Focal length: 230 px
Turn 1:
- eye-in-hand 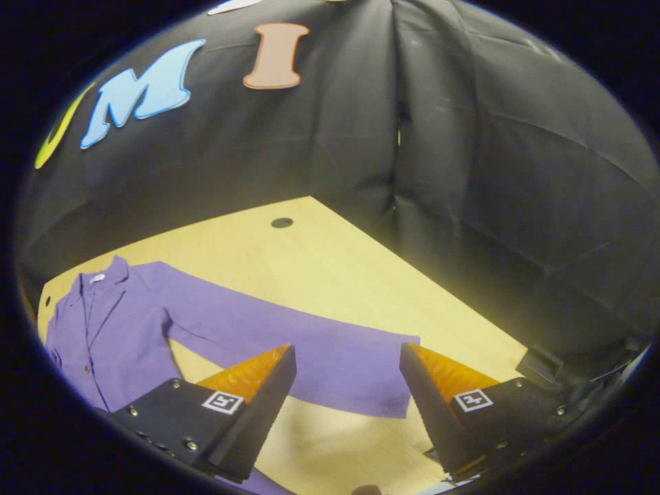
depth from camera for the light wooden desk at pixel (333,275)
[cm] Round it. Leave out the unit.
35

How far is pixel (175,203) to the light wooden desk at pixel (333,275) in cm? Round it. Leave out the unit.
47

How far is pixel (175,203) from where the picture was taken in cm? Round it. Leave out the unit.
47

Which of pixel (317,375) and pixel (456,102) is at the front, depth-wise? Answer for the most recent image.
pixel (317,375)

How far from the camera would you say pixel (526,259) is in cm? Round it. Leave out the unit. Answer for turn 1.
40

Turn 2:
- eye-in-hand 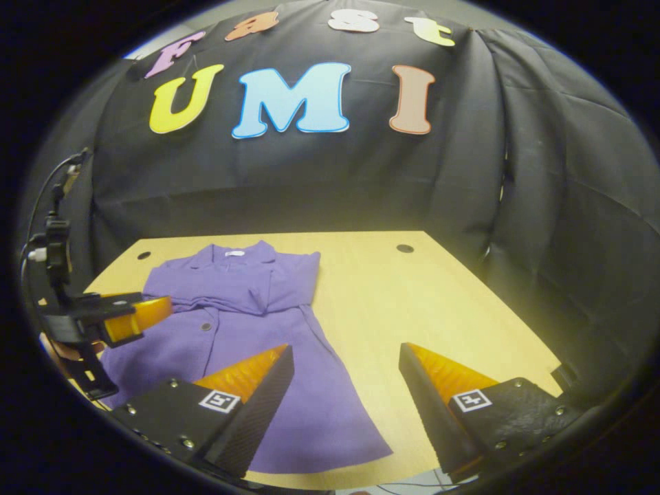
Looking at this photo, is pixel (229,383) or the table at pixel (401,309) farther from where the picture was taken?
table at pixel (401,309)

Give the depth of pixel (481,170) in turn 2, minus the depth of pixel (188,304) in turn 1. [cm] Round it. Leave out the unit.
31

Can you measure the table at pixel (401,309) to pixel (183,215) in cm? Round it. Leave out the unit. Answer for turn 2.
75

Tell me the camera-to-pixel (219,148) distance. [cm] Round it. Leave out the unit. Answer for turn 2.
57

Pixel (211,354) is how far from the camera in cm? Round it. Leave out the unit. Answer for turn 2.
26

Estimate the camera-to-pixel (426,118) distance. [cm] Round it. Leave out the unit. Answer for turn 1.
46

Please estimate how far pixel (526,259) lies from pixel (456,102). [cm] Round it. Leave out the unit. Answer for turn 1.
50

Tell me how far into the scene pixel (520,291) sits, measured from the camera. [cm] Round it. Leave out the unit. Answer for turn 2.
54

